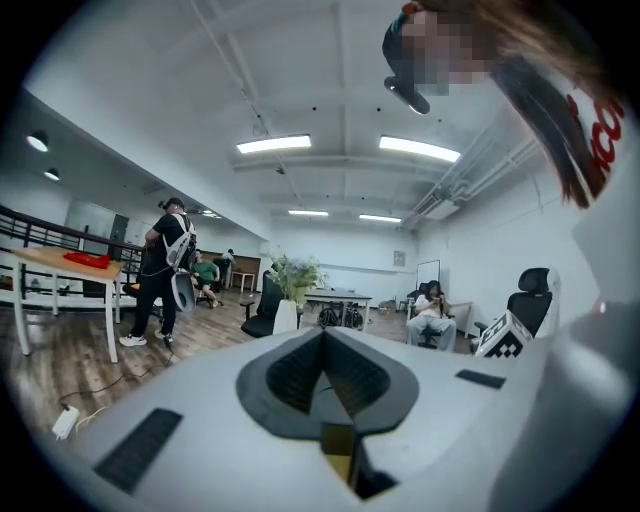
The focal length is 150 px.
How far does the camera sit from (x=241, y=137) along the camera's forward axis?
2396 millimetres

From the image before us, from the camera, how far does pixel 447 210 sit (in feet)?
9.323

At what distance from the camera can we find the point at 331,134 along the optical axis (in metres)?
2.342

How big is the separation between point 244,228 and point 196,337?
3317 millimetres

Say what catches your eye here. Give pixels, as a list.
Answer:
- standing person (165, 266)

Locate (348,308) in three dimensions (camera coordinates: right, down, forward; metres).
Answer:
(0.564, 1.077, 2.920)

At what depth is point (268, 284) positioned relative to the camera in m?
1.751

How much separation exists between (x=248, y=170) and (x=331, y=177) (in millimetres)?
2045

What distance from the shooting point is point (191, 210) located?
455.8cm

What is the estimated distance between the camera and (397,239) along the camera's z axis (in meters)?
4.939

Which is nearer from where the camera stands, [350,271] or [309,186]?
[309,186]

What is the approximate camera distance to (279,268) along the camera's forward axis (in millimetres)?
447

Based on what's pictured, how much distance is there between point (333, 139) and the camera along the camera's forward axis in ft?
8.056

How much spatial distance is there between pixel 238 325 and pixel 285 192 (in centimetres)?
375.0

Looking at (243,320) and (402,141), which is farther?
(243,320)

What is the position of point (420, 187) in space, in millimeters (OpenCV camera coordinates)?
(2484, -1690, 3164)

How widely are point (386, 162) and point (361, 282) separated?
3.678m

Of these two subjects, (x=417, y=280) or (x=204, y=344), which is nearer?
(x=204, y=344)
